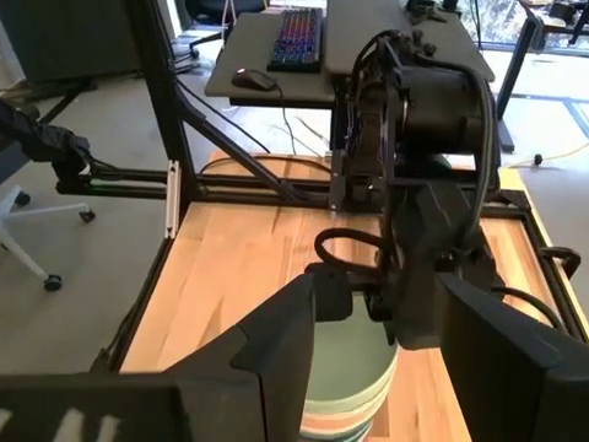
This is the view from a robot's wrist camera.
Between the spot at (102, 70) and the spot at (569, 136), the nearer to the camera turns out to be the spot at (569, 136).
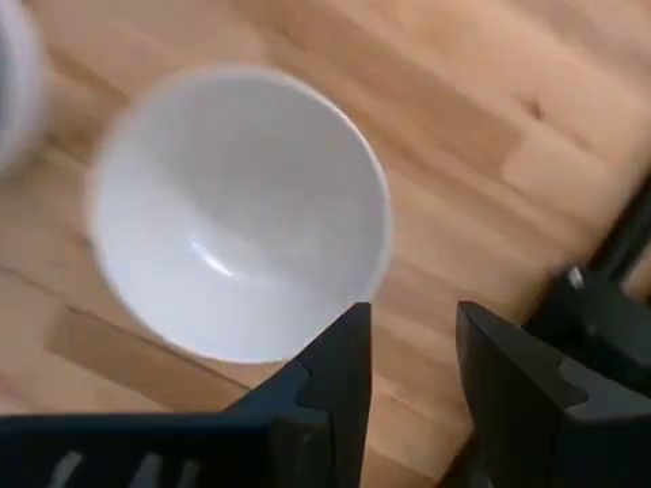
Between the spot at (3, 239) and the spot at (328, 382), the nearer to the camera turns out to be the spot at (328, 382).
